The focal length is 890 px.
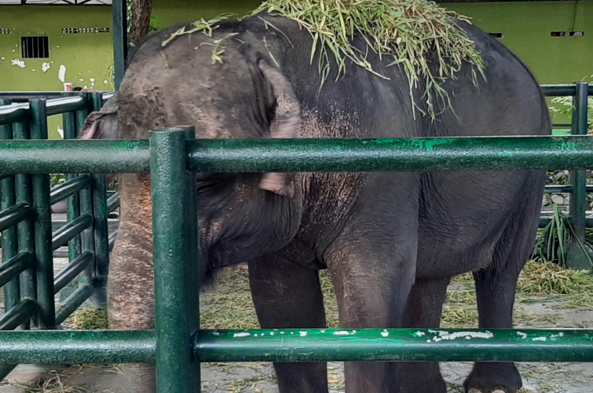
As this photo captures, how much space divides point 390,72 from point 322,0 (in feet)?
1.34

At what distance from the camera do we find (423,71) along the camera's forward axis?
3.77 m

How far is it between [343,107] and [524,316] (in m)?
3.23

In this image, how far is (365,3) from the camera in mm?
3768

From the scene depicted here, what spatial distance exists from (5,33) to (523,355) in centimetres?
1576

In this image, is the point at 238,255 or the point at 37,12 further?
the point at 37,12

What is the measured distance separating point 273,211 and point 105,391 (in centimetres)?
194

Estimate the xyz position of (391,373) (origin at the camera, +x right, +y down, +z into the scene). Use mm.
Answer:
(350, 653, 3304)

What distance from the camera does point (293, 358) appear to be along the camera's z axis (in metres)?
1.82

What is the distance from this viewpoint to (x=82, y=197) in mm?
6077

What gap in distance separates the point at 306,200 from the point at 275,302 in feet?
1.99

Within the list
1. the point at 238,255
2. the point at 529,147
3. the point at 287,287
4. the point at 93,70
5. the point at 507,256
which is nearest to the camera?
the point at 529,147

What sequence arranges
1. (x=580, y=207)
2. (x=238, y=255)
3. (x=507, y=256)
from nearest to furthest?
(x=238, y=255) < (x=507, y=256) < (x=580, y=207)

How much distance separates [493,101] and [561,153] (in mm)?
2557

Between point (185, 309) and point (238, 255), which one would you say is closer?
point (185, 309)

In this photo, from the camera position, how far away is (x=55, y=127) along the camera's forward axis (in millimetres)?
15425

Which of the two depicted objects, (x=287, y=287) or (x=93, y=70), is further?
(x=93, y=70)

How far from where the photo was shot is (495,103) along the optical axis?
4.27 m

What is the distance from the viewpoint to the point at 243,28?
3.32 meters

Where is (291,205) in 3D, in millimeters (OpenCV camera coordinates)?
(-19, 34, 3240)

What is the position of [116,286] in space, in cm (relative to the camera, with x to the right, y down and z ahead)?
(-55, 28, 274)

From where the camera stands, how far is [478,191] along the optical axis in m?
4.18

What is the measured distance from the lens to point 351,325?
3.33 m
